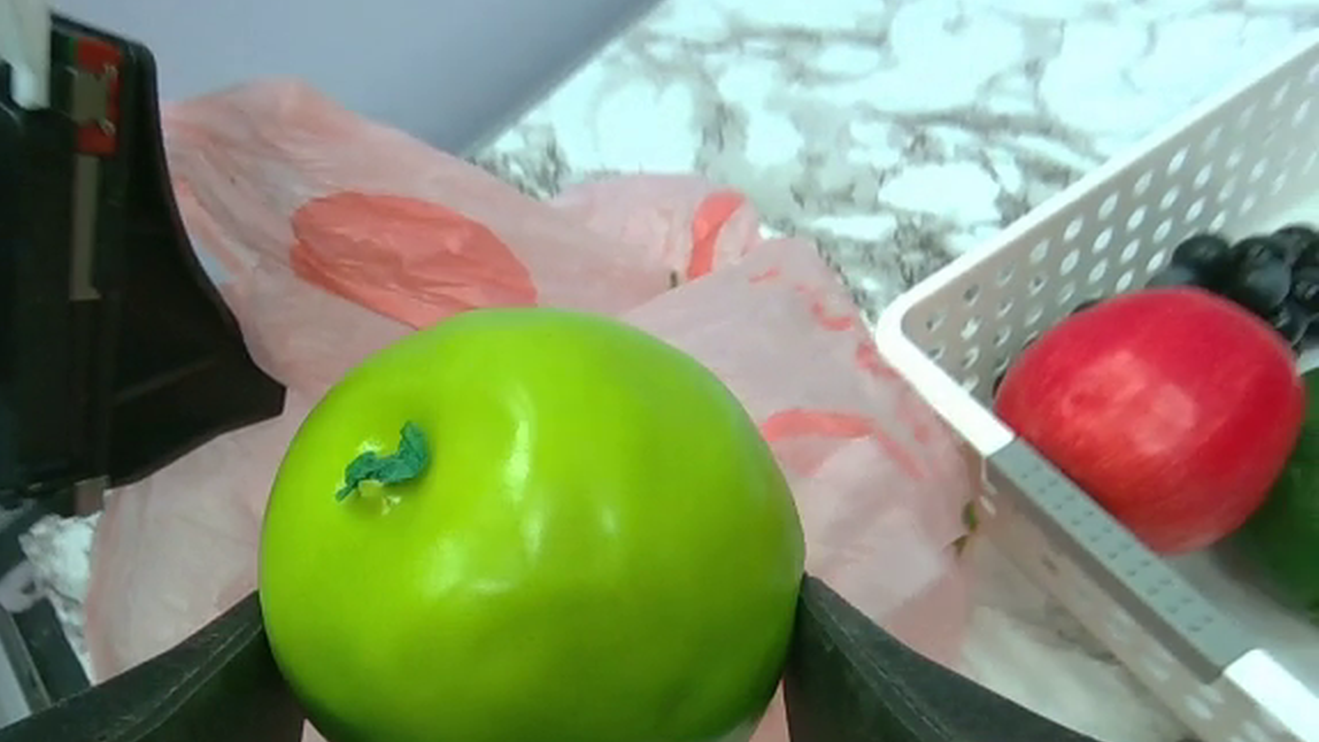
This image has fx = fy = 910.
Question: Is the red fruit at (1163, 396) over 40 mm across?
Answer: yes

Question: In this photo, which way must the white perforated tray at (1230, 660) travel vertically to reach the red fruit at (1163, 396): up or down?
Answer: up

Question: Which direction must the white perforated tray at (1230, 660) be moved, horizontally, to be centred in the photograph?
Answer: left

